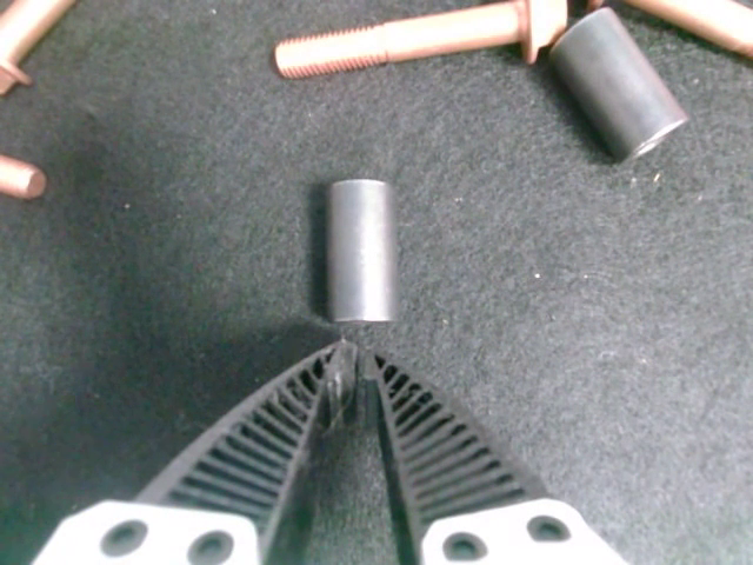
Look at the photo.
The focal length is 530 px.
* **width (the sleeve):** 18 mm.
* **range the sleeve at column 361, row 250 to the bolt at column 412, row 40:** 60 mm.
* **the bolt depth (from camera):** 145 mm.
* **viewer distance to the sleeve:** 133 mm.
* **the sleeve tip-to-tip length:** 36 mm.
